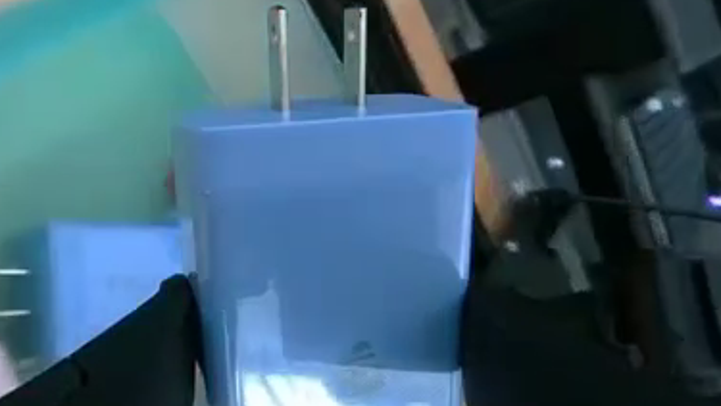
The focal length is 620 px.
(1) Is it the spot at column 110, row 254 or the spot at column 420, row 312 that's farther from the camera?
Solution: the spot at column 110, row 254
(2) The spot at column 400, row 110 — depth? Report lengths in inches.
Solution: approximately 3.7 inches
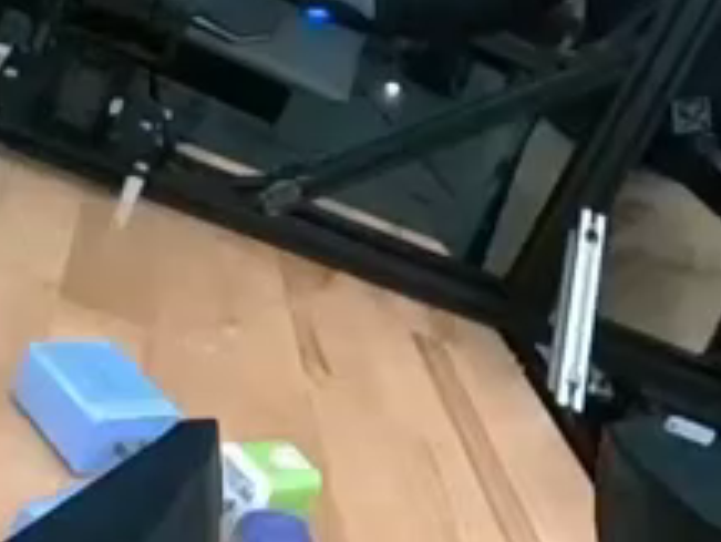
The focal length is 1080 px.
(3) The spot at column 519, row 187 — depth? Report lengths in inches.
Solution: approximately 32.7 inches
